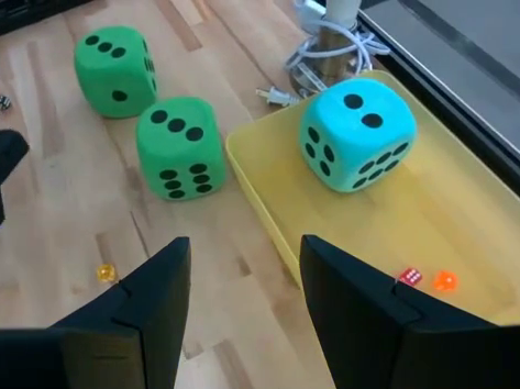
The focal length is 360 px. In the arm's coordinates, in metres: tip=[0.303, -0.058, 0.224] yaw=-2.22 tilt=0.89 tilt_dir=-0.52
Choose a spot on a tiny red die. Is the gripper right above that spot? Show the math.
Tiny red die: at (410, 274)
Spot straight below the gripper: (274, 353)
Gap right in the picture ~ 0.128 m
Gap up in the picture ~ 0.065 m
Picture right, in the arm's axes = (cos(yaw), sin(yaw)) = (cos(-2.22), sin(-2.22)) = (-0.605, -0.797)
Picture up, in the arm's axes = (-sin(yaw), cos(yaw)) = (0.797, -0.605)
Move = gap right * picture right + gap up * picture up = 0.128 * (-0.605, -0.797) + 0.065 * (0.797, -0.605) = (-0.026, -0.141) m
New position = tip + move = (0.303, -0.058) + (-0.026, -0.141) = (0.277, -0.199) m
Distance to move = sqrt((-0.026)**2 + (-0.141)**2) = 0.143 m
Lined up (within 0.02 m)? 0.143 >= 0.02, so no
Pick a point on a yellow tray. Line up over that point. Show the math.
Yellow tray: at (439, 219)
Spot straight below the gripper: (274, 353)
Gap right in the picture ~ 0.172 m
Gap up in the picture ~ 0.121 m
Picture right, in the arm's axes = (cos(yaw), sin(yaw)) = (cos(-2.22), sin(-2.22)) = (-0.605, -0.797)
Picture up, in the arm's axes = (-sin(yaw), cos(yaw)) = (0.797, -0.605)
Move = gap right * picture right + gap up * picture up = 0.172 * (-0.605, -0.797) + 0.121 * (0.797, -0.605) = (-0.008, -0.210) m
New position = tip + move = (0.303, -0.058) + (-0.008, -0.210) = (0.295, -0.268) m
Distance to move = sqrt((-0.008)**2 + (-0.210)**2) = 0.210 m
Lined up to begin with (within 0.02 m)? 0.210 >= 0.02, so no
